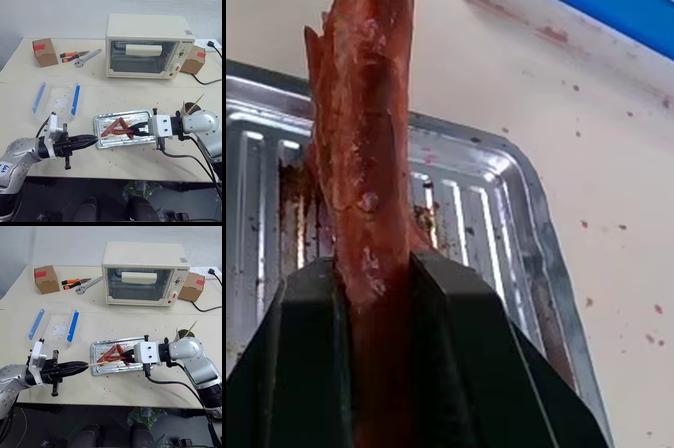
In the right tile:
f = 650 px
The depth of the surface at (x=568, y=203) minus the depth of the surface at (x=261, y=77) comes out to 9.3cm.
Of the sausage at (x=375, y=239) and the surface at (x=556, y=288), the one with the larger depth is the surface at (x=556, y=288).
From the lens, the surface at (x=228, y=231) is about 17.7cm away.
